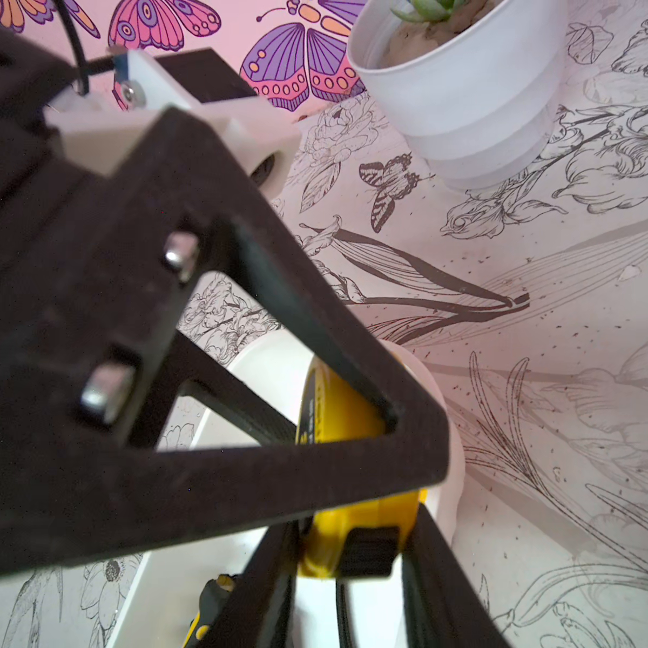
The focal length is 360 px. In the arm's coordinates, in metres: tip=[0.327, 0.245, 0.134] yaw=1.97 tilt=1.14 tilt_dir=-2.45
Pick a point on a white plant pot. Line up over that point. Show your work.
White plant pot: pixel (464, 95)
Where the gripper would land: (482, 554)
Offset right in the picture ≈ 0.054 m (measured parallel to the ground, though from here the point appears left of the landing spot)
Offset up in the picture ≈ 0.198 m
Picture right, in the arm's axes = (cos(yaw), sin(yaw)) = (cos(1.97), sin(1.97)) = (-0.389, 0.921)
Picture up, in the arm's axes = (-sin(yaw), cos(yaw)) = (-0.921, -0.389)
Move = offset right * picture right + offset up * picture up = 0.054 * (-0.389, 0.921) + 0.198 * (-0.921, -0.389) = (-0.203, -0.027) m
Target = tip + move = (0.327, 0.245) + (-0.203, -0.027) = (0.124, 0.218) m
Distance to move = sqrt((-0.203)^2 + (-0.027)^2) = 0.205 m
Lined up before the move (within 0.02 m)? 0.205 >= 0.02, so no
